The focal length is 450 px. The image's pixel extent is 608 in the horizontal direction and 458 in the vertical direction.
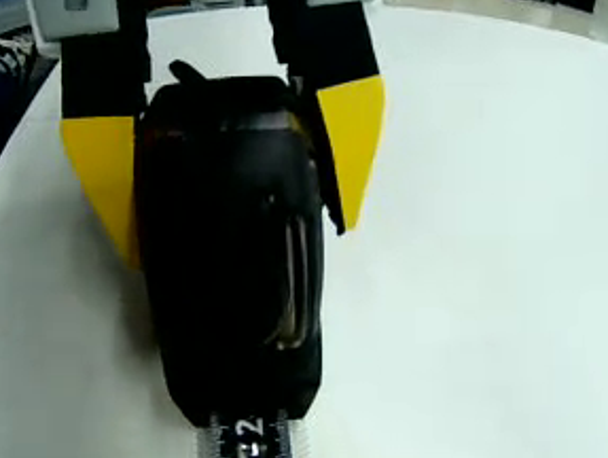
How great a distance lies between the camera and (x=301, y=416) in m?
0.122

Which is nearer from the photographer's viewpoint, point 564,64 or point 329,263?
point 329,263

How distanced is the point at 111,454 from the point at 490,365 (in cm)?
13.7

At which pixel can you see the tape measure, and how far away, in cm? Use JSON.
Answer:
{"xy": [234, 251], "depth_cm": 10.0}

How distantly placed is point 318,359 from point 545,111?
0.288 m

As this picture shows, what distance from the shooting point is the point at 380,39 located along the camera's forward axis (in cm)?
36.8

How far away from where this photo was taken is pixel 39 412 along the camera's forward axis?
0.127m

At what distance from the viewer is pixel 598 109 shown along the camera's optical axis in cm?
32.4

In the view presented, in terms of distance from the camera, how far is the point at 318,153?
131 mm

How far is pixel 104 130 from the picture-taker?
0.110 m

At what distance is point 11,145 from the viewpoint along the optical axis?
24.4 centimetres

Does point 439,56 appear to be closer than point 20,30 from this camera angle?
Yes

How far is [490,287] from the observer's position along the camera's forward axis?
0.586ft

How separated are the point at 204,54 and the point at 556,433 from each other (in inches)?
13.36

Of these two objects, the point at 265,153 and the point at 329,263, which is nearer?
the point at 265,153

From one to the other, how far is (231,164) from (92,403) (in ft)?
0.324

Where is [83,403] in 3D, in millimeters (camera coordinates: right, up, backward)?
(-75, -60, -132)

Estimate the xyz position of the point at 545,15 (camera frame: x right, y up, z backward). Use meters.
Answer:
(2.074, 1.816, -3.085)
